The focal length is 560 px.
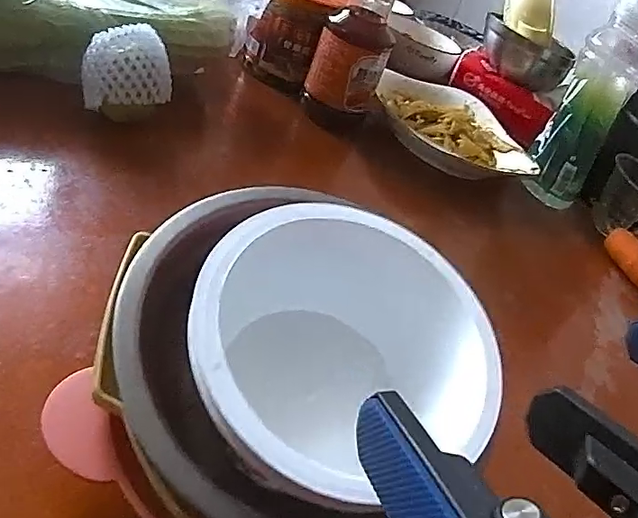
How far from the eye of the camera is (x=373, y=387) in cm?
21.8

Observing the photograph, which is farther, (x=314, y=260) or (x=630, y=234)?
(x=630, y=234)

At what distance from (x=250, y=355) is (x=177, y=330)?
39 millimetres

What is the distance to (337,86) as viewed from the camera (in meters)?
0.451

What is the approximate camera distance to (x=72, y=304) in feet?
0.794

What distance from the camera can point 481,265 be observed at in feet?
1.339

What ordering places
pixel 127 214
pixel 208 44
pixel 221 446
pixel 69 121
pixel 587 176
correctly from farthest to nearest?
pixel 587 176, pixel 208 44, pixel 69 121, pixel 127 214, pixel 221 446

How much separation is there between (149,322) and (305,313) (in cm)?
7.6

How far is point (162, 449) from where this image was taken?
14.6cm

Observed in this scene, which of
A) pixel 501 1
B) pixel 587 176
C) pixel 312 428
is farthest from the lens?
pixel 501 1

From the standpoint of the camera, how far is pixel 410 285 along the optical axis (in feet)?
0.704

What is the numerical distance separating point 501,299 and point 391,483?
30.6 centimetres

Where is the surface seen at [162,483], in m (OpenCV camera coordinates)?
(-0.044, 0.068, 0.153)

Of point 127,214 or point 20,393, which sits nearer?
point 20,393

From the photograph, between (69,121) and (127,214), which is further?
(69,121)

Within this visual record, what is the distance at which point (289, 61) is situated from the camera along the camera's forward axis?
48.6 cm

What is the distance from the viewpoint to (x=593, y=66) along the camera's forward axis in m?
0.464

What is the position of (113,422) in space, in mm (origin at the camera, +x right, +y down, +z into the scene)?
(-68, 57, 175)

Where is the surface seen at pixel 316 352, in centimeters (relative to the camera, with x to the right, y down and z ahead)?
(0.0, 3.7, 21.9)

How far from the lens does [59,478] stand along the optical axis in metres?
0.181

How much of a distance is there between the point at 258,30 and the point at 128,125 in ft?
0.607

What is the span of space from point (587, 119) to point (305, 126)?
280 millimetres

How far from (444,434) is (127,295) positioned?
116 mm
